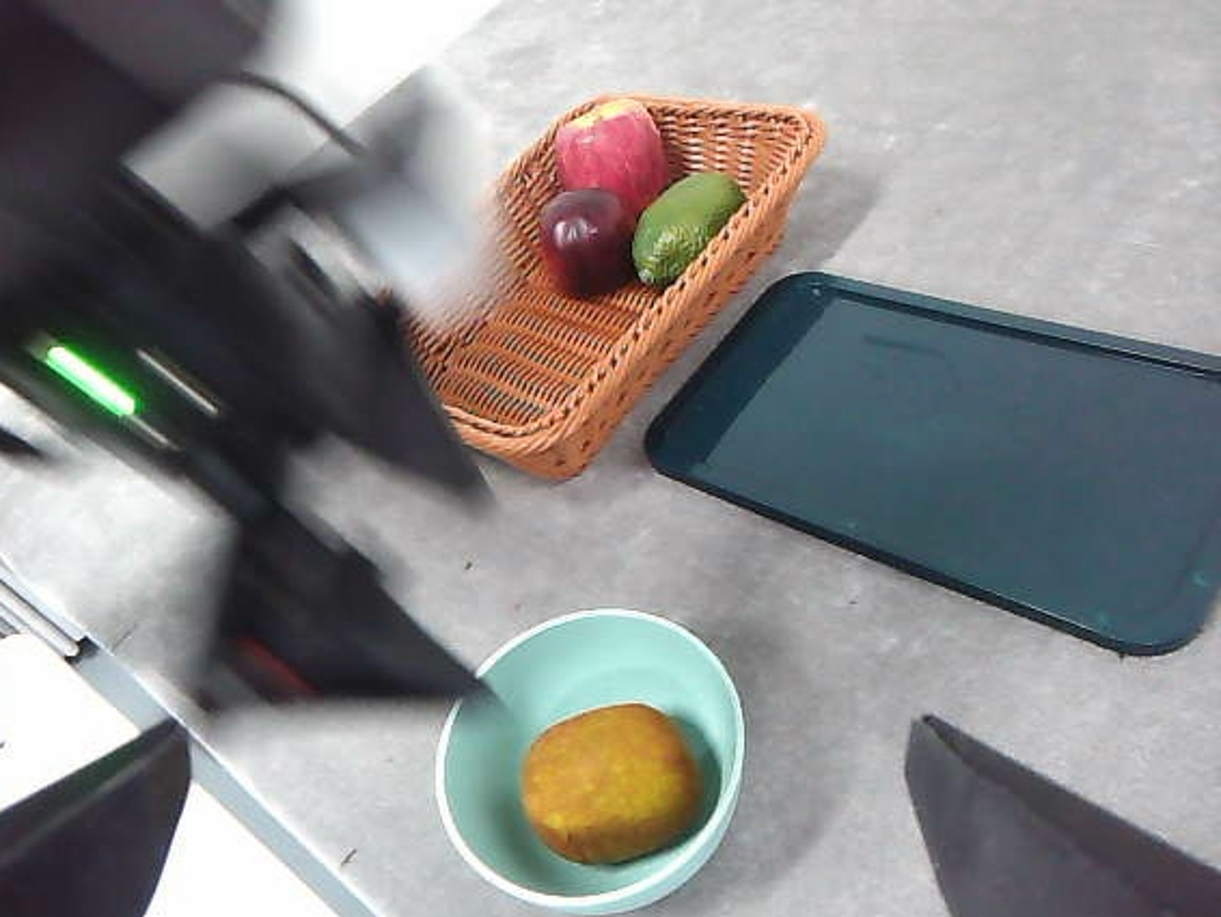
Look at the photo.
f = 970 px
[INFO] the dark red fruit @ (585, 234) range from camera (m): 0.567
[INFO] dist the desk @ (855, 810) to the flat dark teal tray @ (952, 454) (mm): 181
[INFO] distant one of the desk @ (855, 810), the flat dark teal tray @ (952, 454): flat dark teal tray
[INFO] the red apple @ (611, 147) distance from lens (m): 0.598
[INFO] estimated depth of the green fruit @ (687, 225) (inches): 21.6
